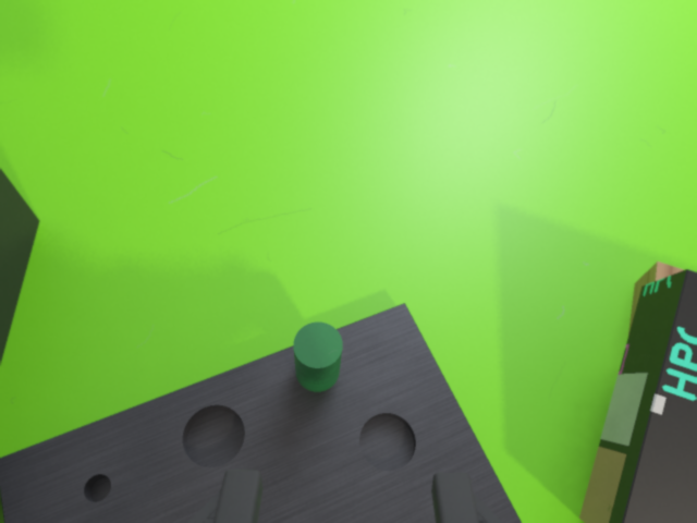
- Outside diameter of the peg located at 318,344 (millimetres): 18
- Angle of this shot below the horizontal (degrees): 60
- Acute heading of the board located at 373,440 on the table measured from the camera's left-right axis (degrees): 24
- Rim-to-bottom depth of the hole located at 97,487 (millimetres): 8
